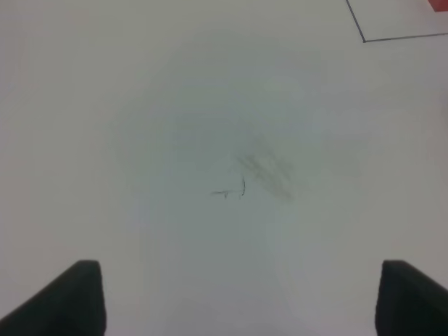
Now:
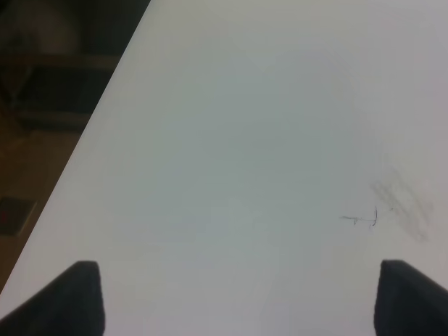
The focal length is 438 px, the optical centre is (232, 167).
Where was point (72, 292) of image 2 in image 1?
on the gripper
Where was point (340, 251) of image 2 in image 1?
[214, 226]
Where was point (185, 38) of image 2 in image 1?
[25, 34]
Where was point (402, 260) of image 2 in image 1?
[272, 222]
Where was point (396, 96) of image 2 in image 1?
[249, 67]
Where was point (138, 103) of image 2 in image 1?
out of view
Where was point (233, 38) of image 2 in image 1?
[78, 28]
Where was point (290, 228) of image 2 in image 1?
[163, 214]
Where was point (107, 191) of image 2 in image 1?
out of view
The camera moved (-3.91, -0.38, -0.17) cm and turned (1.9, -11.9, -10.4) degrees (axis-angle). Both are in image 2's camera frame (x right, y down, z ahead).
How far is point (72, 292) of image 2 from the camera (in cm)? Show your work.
Same point in image 1: it moves with the camera, so can't triangulate
Depth ≈ 10.0 cm
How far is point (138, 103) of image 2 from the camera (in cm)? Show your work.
Same point in image 1: out of view, so can't triangulate
Depth ≈ 49.4 cm
